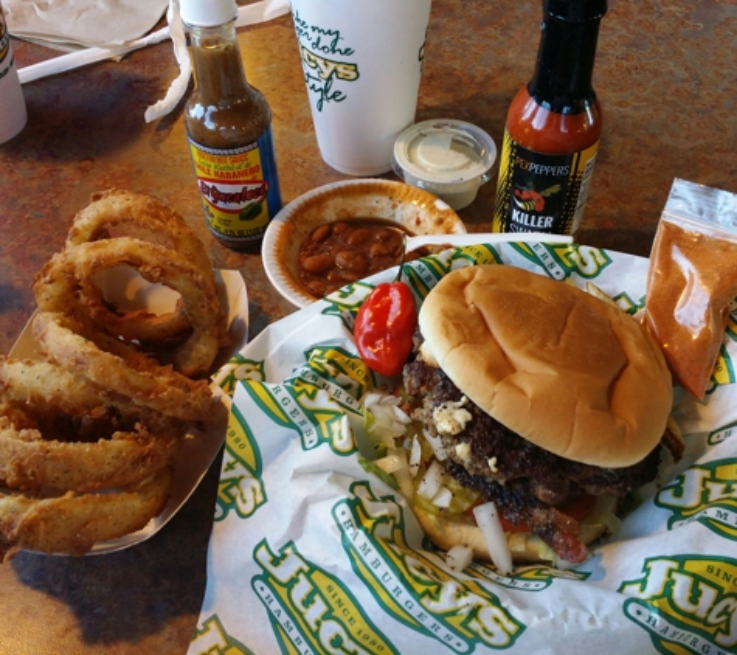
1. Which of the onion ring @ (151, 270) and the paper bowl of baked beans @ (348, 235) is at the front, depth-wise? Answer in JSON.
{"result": "onion ring"}
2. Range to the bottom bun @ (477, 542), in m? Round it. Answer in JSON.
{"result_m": 0.49}
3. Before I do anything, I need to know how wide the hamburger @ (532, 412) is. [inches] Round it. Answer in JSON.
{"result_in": 4}
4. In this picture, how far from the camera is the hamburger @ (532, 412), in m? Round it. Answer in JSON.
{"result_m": 0.46}
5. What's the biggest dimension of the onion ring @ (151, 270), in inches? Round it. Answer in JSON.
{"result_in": 3}
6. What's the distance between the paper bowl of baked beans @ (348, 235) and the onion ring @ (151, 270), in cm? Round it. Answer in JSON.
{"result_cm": 14}
